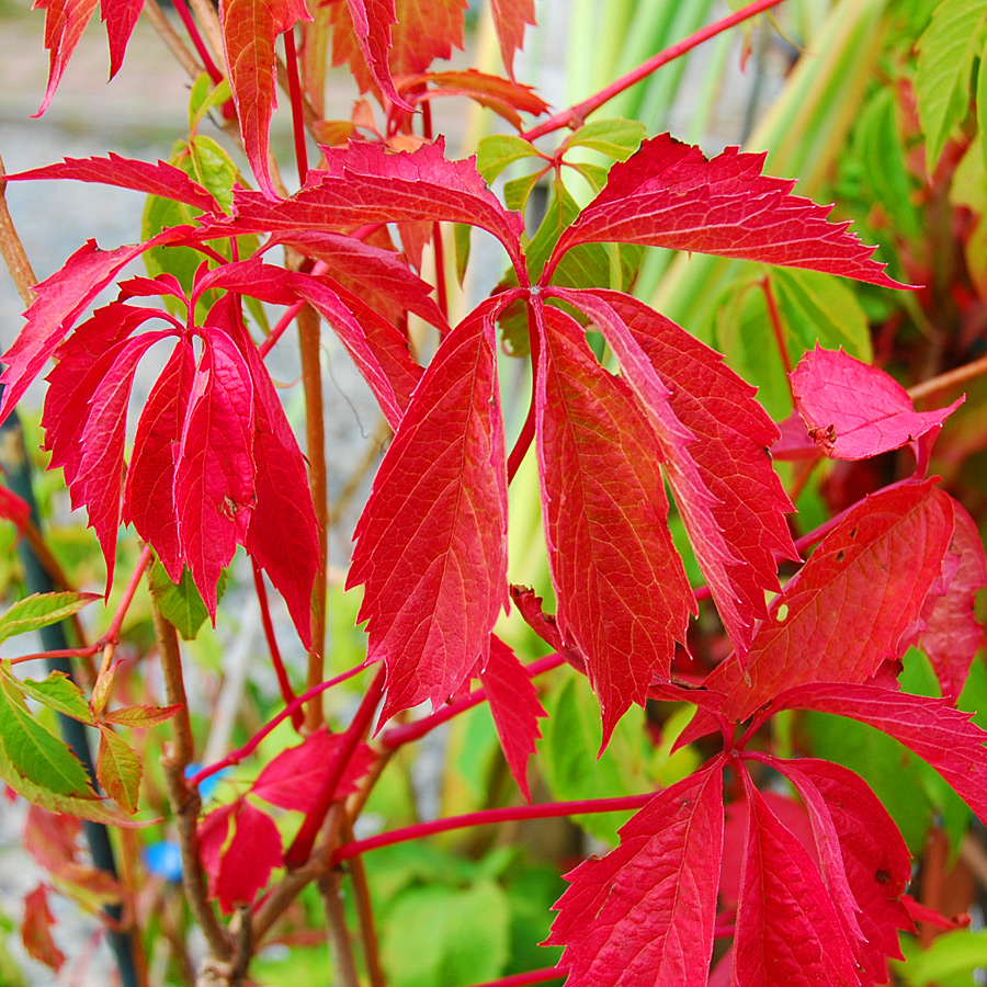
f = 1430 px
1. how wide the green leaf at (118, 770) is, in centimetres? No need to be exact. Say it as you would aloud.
One centimetre
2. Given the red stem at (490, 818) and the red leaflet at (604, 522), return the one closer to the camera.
The red leaflet
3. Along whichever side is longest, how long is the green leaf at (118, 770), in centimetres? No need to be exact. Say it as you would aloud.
Two centimetres
